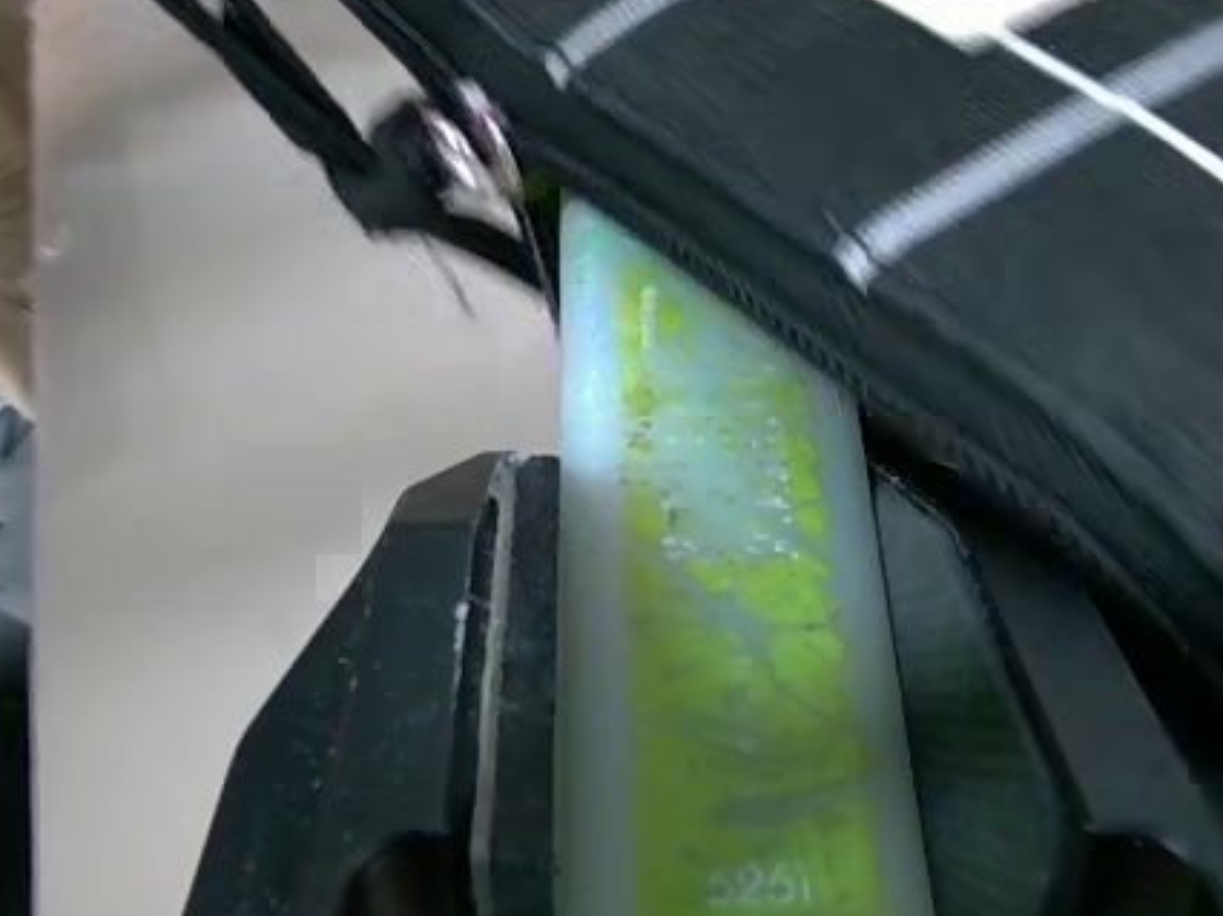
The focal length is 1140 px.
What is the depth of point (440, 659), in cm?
6.8
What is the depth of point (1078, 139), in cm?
8.3
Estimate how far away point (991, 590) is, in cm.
6.9
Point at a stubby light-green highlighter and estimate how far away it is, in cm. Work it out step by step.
Position in the image: (713, 661)
Edges: (561, 630), (888, 630)
Apparent size = 888 − 561 = 327 px
Physical size ≈ 2.2 cm
Distance = focal length × physical size / apparent size = 1140 × 2.2 / 327 = 7.7 cm
